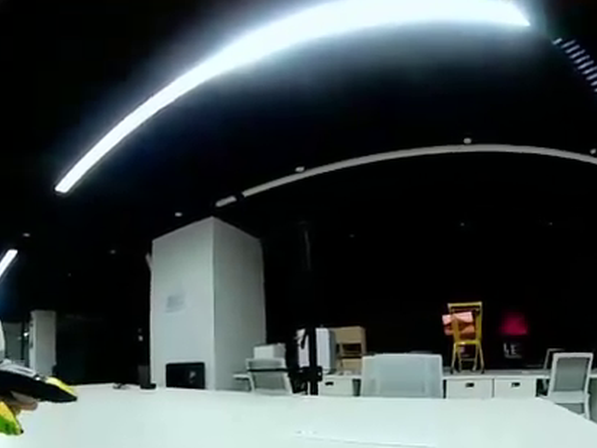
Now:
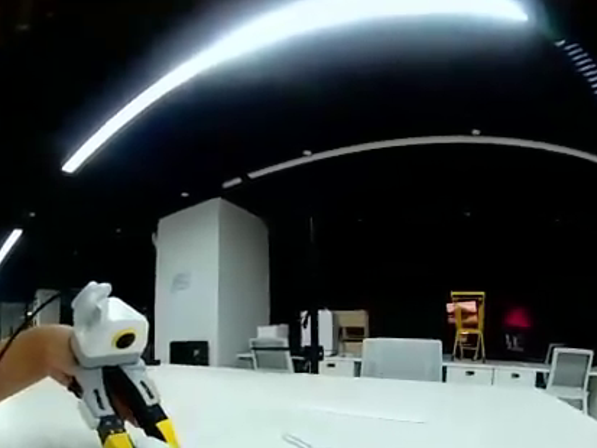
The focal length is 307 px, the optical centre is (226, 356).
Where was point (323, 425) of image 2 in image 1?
out of view
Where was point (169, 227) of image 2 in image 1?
[163, 248]
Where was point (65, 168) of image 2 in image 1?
[58, 188]
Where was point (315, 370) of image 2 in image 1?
[315, 391]
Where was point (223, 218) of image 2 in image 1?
[217, 238]
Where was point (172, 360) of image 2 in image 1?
[168, 383]
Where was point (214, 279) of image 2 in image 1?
[209, 299]
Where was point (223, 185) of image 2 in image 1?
[217, 204]
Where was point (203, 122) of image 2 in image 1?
[195, 140]
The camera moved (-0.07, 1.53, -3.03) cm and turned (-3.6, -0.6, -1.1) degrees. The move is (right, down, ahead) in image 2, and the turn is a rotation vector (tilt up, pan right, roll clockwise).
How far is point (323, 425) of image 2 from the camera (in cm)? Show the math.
In image 1: out of view, so can't triangulate
Depth by eye ≈ 48.9 cm
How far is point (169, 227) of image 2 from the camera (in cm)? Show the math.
In image 1: (163, 248)
Lens distortion: too large to triangulate
Depth by eye ≈ 337.1 cm
